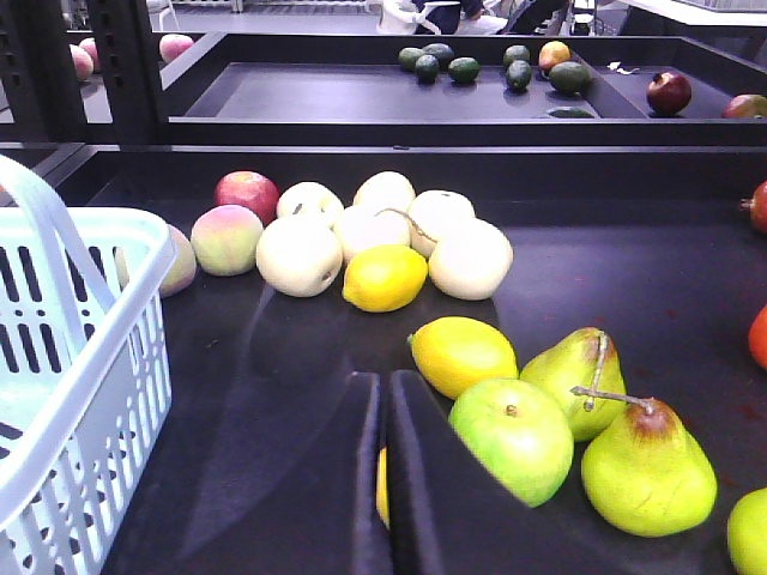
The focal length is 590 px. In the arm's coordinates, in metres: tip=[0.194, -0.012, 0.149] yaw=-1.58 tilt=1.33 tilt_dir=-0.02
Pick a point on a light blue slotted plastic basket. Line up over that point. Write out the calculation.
Light blue slotted plastic basket: pixel (89, 359)
Where the gripper would land: below the image
Offset right in the image ≈ -0.130 m
Offset up in the image ≈ 0.128 m
Image right, in the arm's axes = (cos(yaw), sin(yaw)) = (cos(-1.58), sin(-1.58)) = (-0.009, -1.000)
Image up, in the arm's axes = (-sin(yaw), cos(yaw)) = (1.000, -0.009)
Move = offset right · image right + offset up · image up = -0.130 · (-0.009, -1.000) + 0.128 · (1.000, -0.009) = (0.129, 0.129) m
Target = tip + move = (0.194, -0.012) + (0.129, 0.129) = (0.323, 0.117) m
Length of the move = √(0.129² + 0.129²) = 0.182 m
Lined up before moving (within 0.02 m)? 0.182 ≥ 0.02, so no
